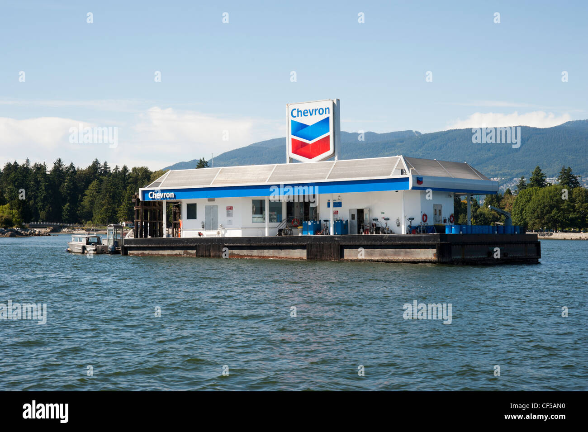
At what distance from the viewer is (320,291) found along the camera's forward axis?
954 inches

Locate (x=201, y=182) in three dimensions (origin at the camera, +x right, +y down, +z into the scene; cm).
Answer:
(-755, -278, 4550)

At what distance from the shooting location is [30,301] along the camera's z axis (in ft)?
75.3

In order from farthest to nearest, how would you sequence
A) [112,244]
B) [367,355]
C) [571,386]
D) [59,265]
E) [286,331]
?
[112,244]
[59,265]
[286,331]
[367,355]
[571,386]

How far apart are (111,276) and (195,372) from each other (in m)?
22.0

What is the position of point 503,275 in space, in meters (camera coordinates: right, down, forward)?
(11.90, 3.36, 31.47)

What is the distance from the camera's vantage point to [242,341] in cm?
1503

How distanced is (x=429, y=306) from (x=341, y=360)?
795cm

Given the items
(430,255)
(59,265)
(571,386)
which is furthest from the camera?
(59,265)

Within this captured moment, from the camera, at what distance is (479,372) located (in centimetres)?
1220

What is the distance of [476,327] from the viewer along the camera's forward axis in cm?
1700

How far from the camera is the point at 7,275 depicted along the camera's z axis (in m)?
34.3

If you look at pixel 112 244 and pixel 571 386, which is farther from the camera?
pixel 112 244

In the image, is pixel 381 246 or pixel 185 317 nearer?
pixel 185 317

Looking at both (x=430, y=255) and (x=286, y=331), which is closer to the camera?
(x=286, y=331)

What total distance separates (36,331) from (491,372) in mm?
12787

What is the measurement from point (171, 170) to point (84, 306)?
27.7m

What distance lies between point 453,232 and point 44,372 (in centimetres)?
2844

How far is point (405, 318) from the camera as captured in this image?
59.5 ft

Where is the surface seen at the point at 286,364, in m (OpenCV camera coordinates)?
(-0.16, 3.41, 12.72)

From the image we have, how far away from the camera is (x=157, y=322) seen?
1791cm

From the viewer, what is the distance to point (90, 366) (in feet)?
41.7
